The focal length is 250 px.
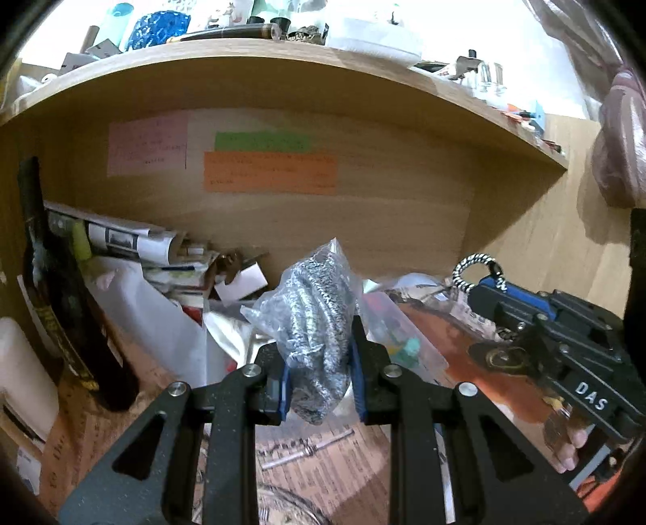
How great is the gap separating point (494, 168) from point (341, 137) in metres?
0.32

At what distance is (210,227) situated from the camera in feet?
1.19

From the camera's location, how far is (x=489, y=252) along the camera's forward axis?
16.89 inches

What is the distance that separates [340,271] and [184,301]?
25.4 centimetres

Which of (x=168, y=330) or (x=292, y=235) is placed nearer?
(x=168, y=330)

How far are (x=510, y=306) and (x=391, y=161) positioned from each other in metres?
0.34

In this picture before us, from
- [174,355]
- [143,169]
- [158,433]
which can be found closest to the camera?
[158,433]

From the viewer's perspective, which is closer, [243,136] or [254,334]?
[254,334]

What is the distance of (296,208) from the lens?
389mm

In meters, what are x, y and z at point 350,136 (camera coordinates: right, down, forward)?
(0.043, -0.197, 0.356)

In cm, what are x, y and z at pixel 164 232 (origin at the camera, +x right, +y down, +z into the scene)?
(-19.3, -3.5, 25.7)

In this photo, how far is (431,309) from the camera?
0.48 metres

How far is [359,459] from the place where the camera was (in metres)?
0.19

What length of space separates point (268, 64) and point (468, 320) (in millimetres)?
525

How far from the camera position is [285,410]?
71 millimetres

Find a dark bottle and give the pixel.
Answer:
(60, 303)

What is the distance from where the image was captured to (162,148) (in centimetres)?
28.6

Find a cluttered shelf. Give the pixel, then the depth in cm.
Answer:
(282, 53), 11.5 cm

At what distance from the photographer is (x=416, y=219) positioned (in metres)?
0.45
